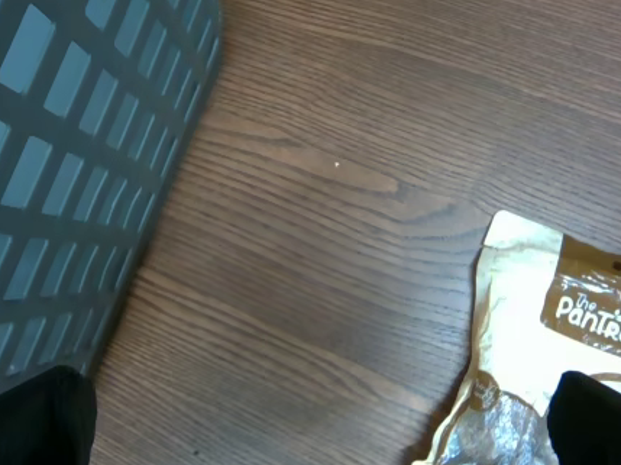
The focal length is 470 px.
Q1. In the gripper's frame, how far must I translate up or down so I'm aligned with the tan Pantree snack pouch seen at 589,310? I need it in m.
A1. down by 0.092

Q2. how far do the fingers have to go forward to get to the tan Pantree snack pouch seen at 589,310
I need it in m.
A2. 0.156

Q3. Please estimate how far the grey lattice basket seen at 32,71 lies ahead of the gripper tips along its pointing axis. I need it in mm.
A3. 88

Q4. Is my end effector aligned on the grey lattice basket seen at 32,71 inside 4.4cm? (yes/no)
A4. No.

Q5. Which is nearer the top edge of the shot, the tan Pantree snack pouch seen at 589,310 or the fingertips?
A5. The tan Pantree snack pouch seen at 589,310.

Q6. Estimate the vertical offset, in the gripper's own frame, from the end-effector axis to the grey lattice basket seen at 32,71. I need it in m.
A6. up by 0.052

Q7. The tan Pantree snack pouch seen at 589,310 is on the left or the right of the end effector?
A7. right

